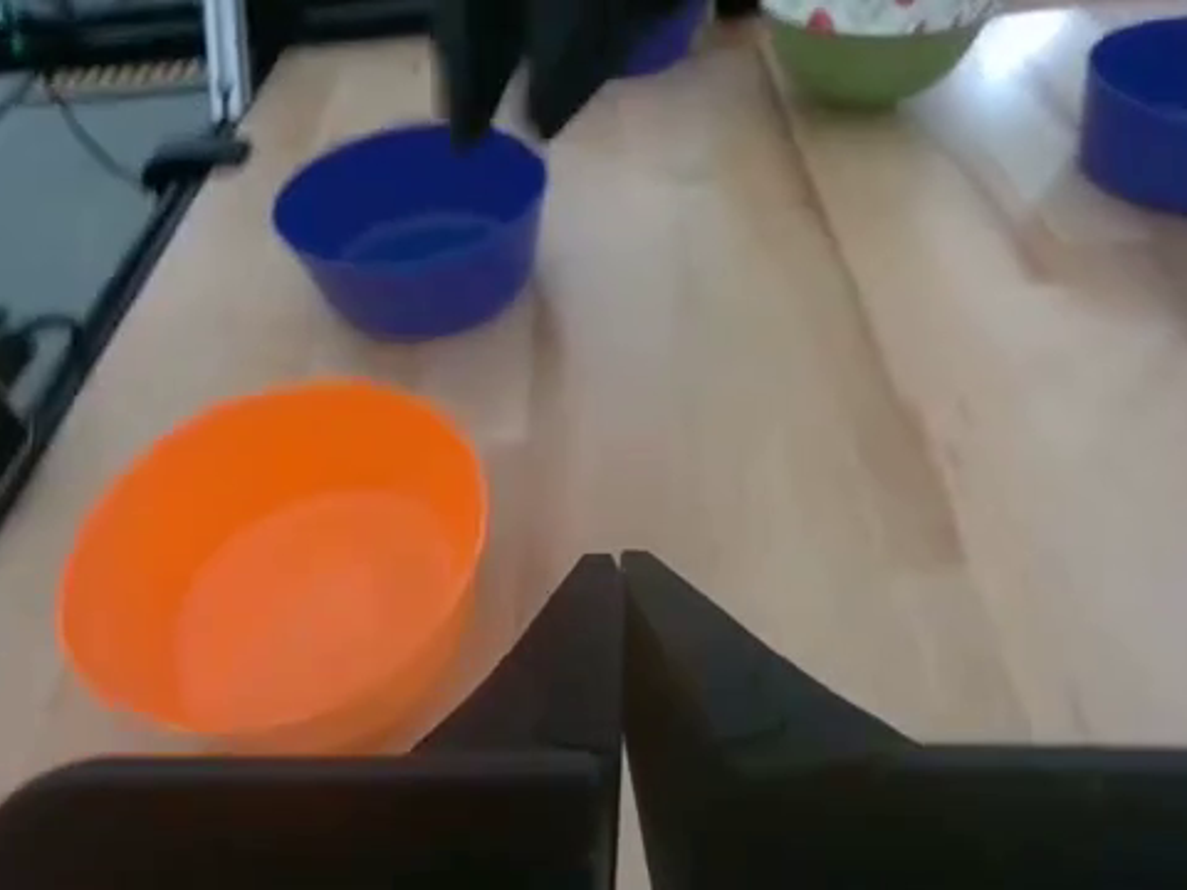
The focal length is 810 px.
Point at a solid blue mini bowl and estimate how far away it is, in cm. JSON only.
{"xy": [404, 213], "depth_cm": 39.7}
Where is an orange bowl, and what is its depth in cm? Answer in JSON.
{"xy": [265, 592], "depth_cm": 25.9}
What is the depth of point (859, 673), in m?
0.226
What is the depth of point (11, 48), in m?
0.598
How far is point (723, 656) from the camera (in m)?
0.075
